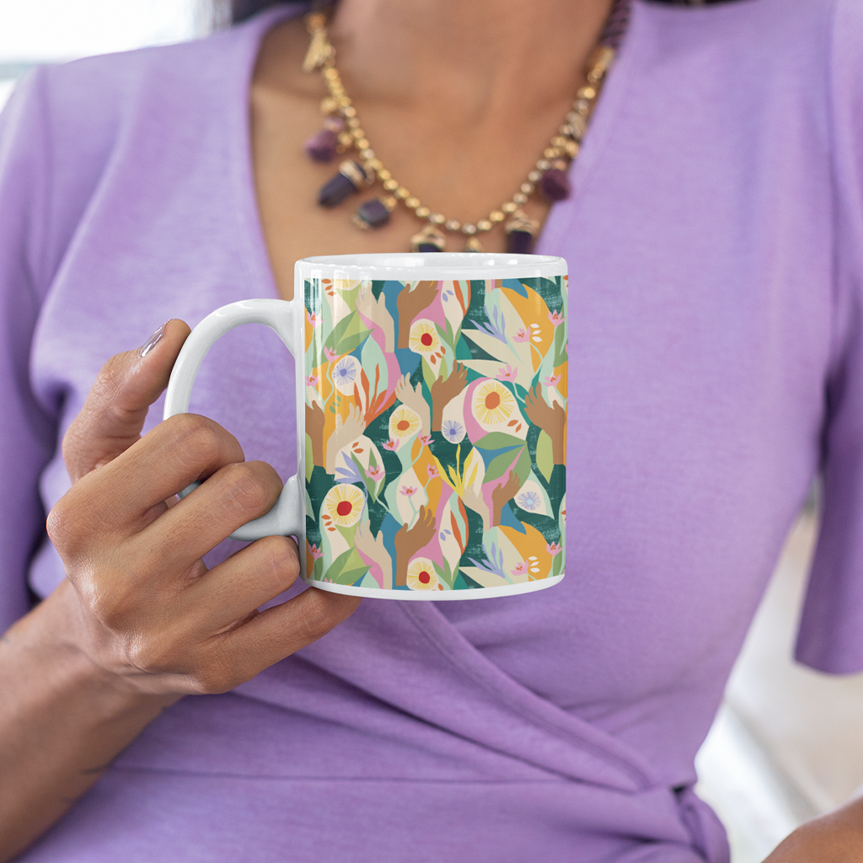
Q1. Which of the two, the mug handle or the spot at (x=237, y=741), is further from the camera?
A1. The spot at (x=237, y=741)

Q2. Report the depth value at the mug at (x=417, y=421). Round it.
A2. 36 cm

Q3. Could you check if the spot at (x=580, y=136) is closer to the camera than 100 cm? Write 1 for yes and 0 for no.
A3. 1

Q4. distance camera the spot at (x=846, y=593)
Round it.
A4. 56 cm

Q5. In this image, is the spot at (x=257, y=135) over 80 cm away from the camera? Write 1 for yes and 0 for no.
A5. 0

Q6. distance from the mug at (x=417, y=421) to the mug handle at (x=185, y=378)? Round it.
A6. 7 cm

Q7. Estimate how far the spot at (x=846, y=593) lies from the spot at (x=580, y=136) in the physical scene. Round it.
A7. 22 cm

